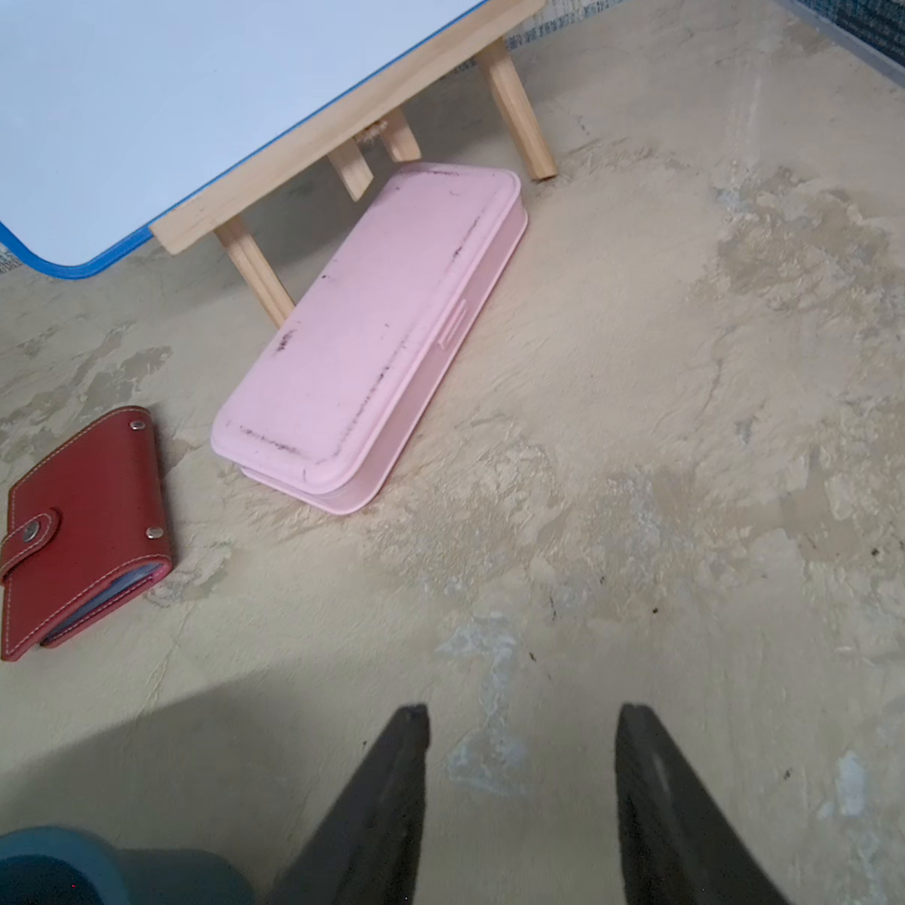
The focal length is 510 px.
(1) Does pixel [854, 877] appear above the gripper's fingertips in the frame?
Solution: No.
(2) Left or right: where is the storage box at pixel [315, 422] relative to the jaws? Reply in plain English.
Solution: Left, that's it.
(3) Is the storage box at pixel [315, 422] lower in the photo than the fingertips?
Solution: No.
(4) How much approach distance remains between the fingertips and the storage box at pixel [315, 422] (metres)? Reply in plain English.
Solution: 0.148m in the pointing direction.
